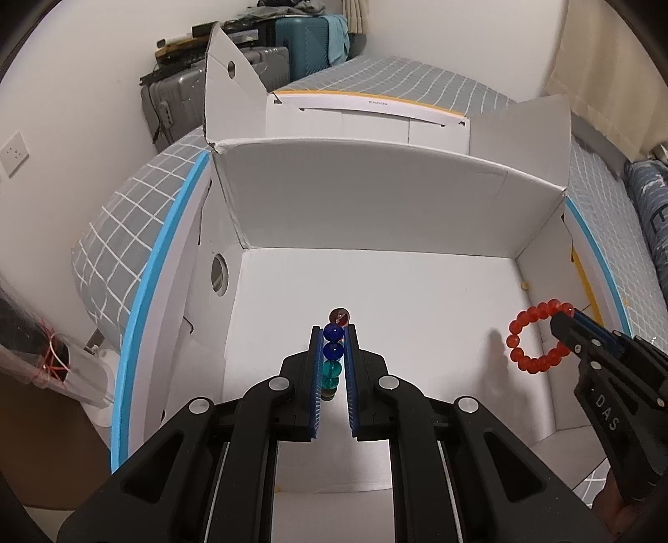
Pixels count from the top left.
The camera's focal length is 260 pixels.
**Question:** What depth does the camera see point x=208, y=252 at? (Unit: mm)
**Answer:** 169

**Question:** Depth of point x=275, y=161 from the viewer? (Unit: mm)
**Answer:** 169

**Question:** Calculate the distance from point x=159, y=109 to point x=212, y=85. (Unit: mm)
**Answer:** 563

**Question:** From the camera, how far is point x=159, y=109? (Unit: mm)
**Answer:** 457

**Question:** What's the as-the-crow-flies distance from point x=361, y=435 to point x=247, y=159? (Unit: mm)
**Answer:** 178

**Question:** How far is point x=247, y=159 from where the picture was taken? (Unit: mm)
**Answer:** 165

**Question:** Distance from point x=208, y=252 to point x=251, y=294? (Unit: mm)
**Answer:** 67

**Question:** Which is closer to the camera if you compare point x=212, y=85 and point x=361, y=435?
**Answer:** point x=361, y=435

